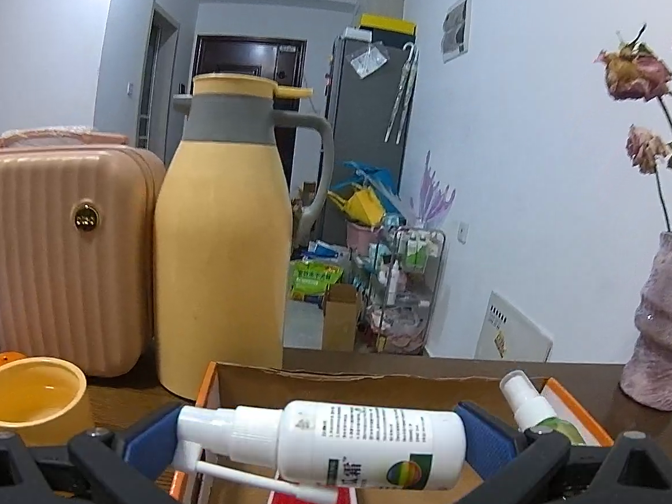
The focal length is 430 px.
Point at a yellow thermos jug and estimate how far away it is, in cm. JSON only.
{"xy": [222, 224], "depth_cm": 36.8}
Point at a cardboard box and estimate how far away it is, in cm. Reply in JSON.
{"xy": [340, 302], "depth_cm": 215.4}
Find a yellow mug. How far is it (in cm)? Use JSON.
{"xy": [36, 399], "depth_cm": 30.0}
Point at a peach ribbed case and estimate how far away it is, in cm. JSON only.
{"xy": [10, 271], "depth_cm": 35.1}
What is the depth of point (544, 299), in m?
1.18
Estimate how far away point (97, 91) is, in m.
2.12
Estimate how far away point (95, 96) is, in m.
2.11
